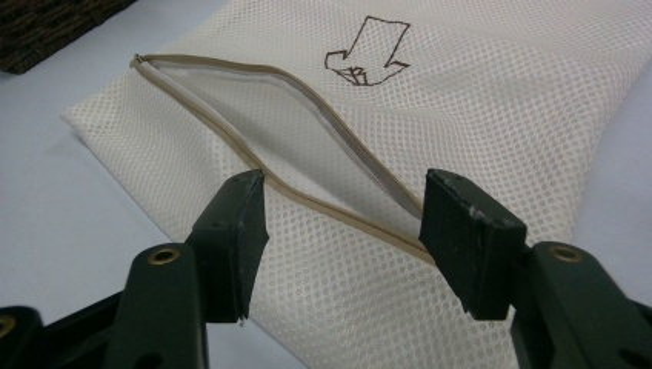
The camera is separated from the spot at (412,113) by 19.6 cm.
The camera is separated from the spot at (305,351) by 13.9 cm.
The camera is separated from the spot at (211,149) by 17.1 cm.
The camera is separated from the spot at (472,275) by 7.7 cm.
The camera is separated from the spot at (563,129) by 17.4 cm.
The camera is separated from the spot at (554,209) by 15.7 cm.
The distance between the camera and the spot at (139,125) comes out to 22.0 cm.
